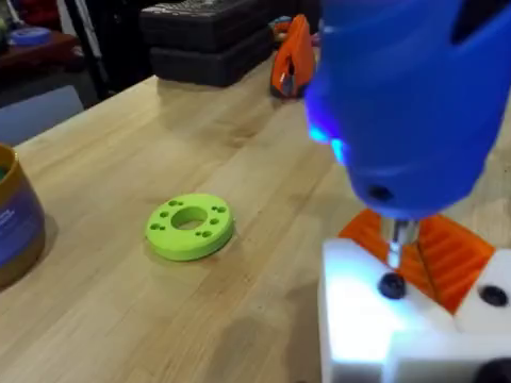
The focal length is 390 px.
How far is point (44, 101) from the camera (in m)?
1.349
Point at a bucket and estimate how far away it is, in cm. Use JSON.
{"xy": [0, 217], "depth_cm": 33.1}
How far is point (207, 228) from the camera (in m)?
0.393
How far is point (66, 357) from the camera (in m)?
0.306
